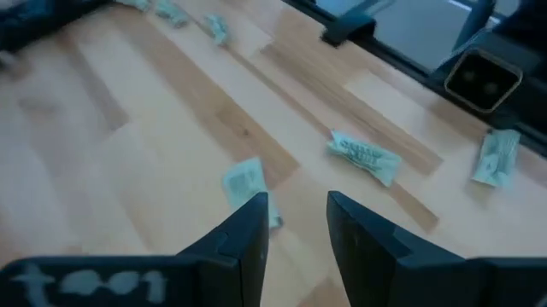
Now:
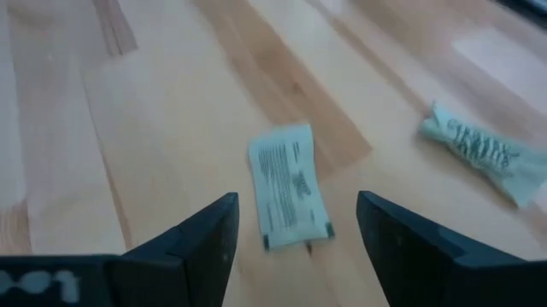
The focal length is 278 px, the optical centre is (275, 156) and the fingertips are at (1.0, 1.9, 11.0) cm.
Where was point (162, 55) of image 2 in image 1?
[150, 123]
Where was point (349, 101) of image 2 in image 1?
[282, 137]
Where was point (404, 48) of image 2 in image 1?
[314, 93]
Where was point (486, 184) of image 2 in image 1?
[368, 176]
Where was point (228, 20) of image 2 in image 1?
[192, 90]
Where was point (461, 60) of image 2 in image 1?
[349, 96]
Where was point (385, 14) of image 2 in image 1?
[299, 70]
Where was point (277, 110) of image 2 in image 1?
[236, 150]
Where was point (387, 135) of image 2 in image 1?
[308, 155]
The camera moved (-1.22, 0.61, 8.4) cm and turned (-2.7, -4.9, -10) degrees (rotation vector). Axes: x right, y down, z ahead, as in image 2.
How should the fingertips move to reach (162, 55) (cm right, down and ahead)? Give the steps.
Same point in image 1: (150, 123)
Lens distortion: small
With the camera's turn undone = (150, 123) rotated by (2.7, 4.9, 10) degrees = (185, 92)
Parallax in y = 92 − 55 = 37 px
Pixels from centre = 92 − 156 = -64 px
Depth = (focal length × move down − pixels from centre × move ahead) / parallax = (278 × 0.61 − (-64) × 8.4) / 37 = (169.58 − (-537.6)) / 37 = 707.18 / 37 = 19.1 cm
Right of the camera ≈ -7.8 cm
Down from the camera ≈ -7.1 cm
Offset = (right, down, depth) − fingertips = (-7.8, -7.1, 19.1) − (1.0, 1.9, 11.0) = (-8.8, -9.0, 8.1) cm
Between the fingers? no
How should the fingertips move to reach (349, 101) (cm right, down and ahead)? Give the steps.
Same point in image 1: (282, 137)
Lens distortion: small
With the camera's turn undone = (282, 137) rotated by (2.7, 4.9, 10) degrees = (310, 127)
Parallax in x = 310 − 349 = -39 px
Pixels from centre = 310 − 275 = 35 px
Depth = (focal length × move right − pixels from centre × move ahead) / parallax = (278 × (-1.22) − 35 × 8.4) / (-39) = (-339.16 − 294) / (-39) = -633.16 / (-39) = 16.2 cm
Right of the camera = (x − centre x) × depth / focal length = (349 − 275) × 16.2 / 278 = 4.3 cm
Down from the camera = (y − centre y) × depth / focal length = (101 − 156) × 16.2 / 278 = -3.2 cm
Offset = (right, down, depth) − fingertips = (4.3, -3.2, 16.2) − (1.0, 1.9, 11.0) = (3.3, -5.1, 5.2) cm
Between the fingers? no
